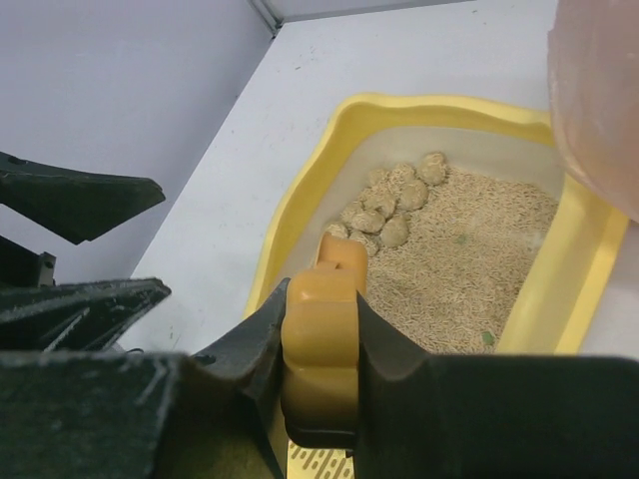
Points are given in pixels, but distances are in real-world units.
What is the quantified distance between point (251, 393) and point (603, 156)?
223 millimetres

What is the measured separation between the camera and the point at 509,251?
0.378 metres

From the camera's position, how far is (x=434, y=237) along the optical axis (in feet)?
1.373

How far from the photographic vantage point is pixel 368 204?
0.436 meters

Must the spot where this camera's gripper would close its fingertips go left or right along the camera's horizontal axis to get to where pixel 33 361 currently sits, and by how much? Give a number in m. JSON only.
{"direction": "left", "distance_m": 0.024}

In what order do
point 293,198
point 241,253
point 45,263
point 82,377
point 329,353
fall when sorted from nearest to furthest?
point 82,377
point 329,353
point 45,263
point 293,198
point 241,253

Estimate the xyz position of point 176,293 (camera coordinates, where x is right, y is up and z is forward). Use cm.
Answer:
(-23.4, -8.3, 62.5)

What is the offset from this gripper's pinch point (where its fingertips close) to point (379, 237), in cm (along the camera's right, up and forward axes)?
(6.6, 2.3, 28.1)

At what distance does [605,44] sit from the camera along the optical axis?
7.27 inches

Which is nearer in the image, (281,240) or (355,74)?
(281,240)

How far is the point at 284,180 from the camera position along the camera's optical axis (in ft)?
1.977

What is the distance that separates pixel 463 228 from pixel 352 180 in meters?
0.135

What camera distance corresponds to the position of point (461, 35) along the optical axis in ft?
1.776

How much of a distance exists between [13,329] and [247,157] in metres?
0.541

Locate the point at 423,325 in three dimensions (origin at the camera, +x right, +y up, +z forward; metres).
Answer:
(0.096, -0.078, 0.362)

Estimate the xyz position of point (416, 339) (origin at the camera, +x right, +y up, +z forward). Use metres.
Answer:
(0.089, -0.090, 0.359)

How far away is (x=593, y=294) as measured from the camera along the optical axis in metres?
0.264

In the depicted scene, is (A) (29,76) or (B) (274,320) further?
(A) (29,76)

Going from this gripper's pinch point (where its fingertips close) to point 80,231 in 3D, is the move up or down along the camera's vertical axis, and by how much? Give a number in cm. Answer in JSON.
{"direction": "up", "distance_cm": 2.5}

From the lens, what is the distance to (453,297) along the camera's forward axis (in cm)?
36.8

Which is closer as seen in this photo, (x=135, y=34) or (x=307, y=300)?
(x=307, y=300)

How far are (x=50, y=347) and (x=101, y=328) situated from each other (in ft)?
0.076

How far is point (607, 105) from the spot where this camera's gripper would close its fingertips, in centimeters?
17.2

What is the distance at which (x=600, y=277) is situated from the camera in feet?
0.871

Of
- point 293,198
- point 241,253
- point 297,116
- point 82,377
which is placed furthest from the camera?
point 297,116

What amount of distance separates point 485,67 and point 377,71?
0.545ft

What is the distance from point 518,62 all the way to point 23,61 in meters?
0.706
